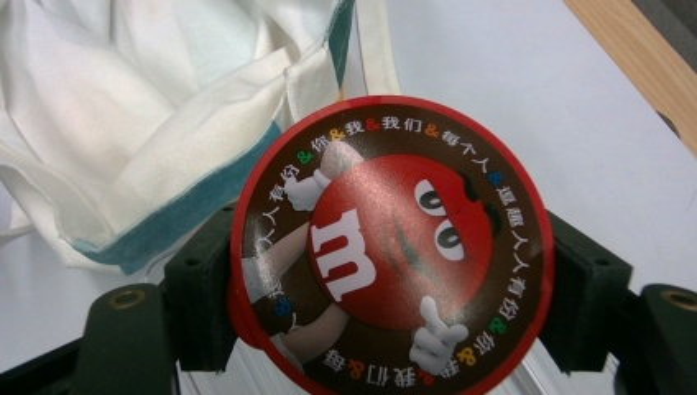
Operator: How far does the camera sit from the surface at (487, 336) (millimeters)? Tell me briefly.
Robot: The distance between the lens and the surface at (487, 336) is 69 mm.
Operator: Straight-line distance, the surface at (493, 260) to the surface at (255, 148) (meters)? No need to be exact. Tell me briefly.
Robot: Measured in 3D, the distance from the surface at (493, 260) to the surface at (255, 148) is 0.11 m.
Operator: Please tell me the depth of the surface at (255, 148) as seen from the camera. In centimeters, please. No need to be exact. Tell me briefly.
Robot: In this image, the depth of the surface at (255, 148) is roughly 15 cm.
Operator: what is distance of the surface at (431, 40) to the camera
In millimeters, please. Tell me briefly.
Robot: The surface at (431, 40) lies at roughly 287 mm from the camera.
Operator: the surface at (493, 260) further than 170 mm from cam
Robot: No
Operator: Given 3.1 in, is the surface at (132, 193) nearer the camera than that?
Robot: No
